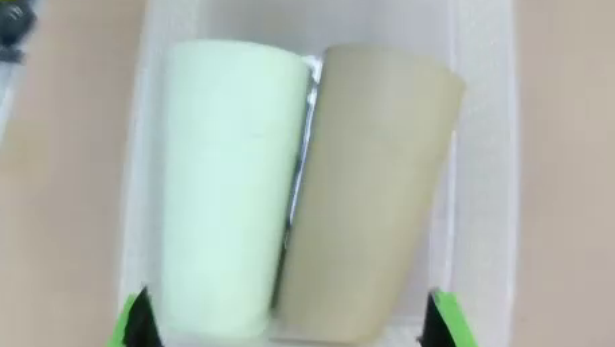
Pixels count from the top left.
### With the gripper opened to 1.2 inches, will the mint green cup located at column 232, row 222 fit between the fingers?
Nope

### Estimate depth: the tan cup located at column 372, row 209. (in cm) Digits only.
23.8

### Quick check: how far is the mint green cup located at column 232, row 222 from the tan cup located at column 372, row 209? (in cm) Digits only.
7.0

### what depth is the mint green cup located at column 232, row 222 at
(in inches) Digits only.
9.6

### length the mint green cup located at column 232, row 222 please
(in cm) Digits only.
15.6

